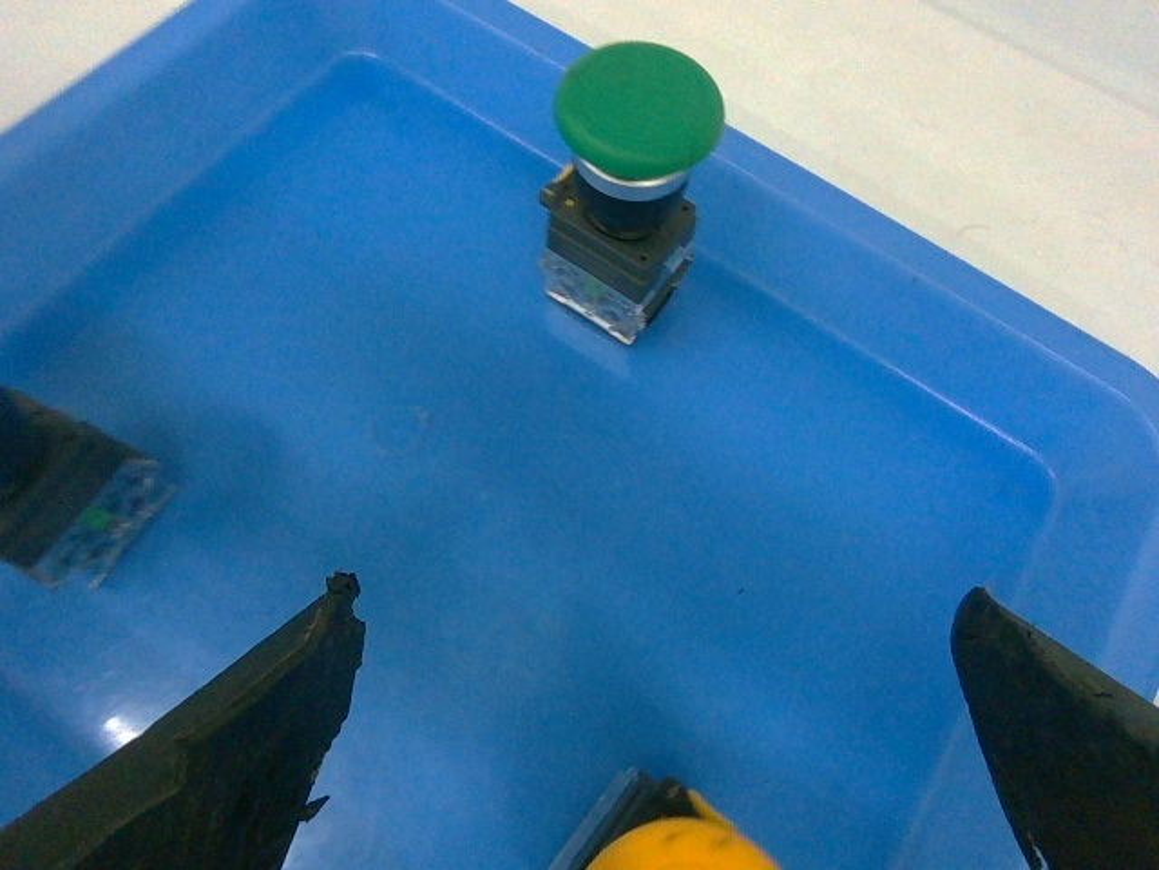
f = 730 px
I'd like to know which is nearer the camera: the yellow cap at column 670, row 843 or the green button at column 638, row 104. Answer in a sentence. The yellow cap is nearer the lens.
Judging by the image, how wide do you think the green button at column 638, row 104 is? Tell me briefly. 3.8 cm or so.
